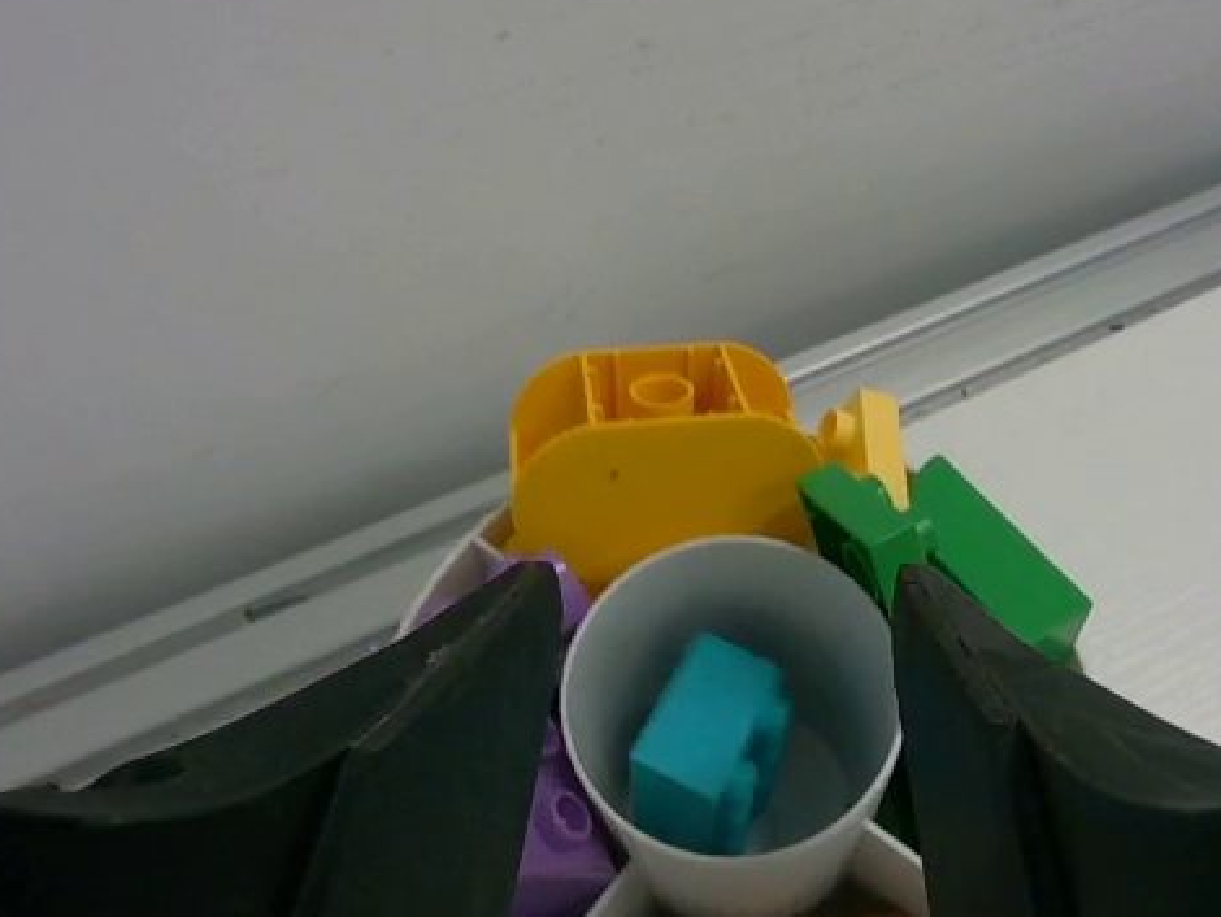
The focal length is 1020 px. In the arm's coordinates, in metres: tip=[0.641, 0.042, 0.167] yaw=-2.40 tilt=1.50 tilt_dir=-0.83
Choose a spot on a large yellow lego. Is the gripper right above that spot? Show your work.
Large yellow lego: at (645, 448)
Spot straight below the gripper: (732, 707)
Error right in the image: about -0.017 m
Error up in the image: about 0.042 m
Image right, in the arm's axes = (cos(yaw), sin(yaw)) = (cos(-2.40), sin(-2.40)) = (-0.737, -0.675)
Image up, in the arm's axes = (-sin(yaw), cos(yaw)) = (0.675, -0.737)
Move = error right * image right + error up * image up = -0.017 * (-0.737, -0.675) + 0.042 * (0.675, -0.737) = (0.041, -0.019) m
New position = tip + move = (0.641, 0.042) + (0.041, -0.019) = (0.682, 0.023) m
Distance to move = sqrt(0.041^2 + (-0.019)^2) = 0.045 m
Lined up (within 0.02 m)? 0.045 >= 0.02, so no
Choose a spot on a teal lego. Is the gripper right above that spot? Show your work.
Teal lego: at (705, 757)
Spot straight below the gripper: (732, 707)
Error right in the image: about -0.005 m
Error up in the image: about -0.010 m
Image right, in the arm's axes = (cos(yaw), sin(yaw)) = (cos(-2.40), sin(-2.40)) = (-0.737, -0.675)
Image up, in the arm's axes = (-sin(yaw), cos(yaw)) = (0.675, -0.737)
Move = error right * image right + error up * image up = -0.005 * (-0.737, -0.675) + (-0.010) * (0.675, -0.737) = (-0.003, 0.011) m
New position = tip + move = (0.641, 0.042) + (-0.003, 0.011) = (0.638, 0.053) m
Distance to move = sqrt((-0.003)^2 + 0.011^2) = 0.011 m
Lined up (within 0.02 m)? 0.011 < 0.02, so yes
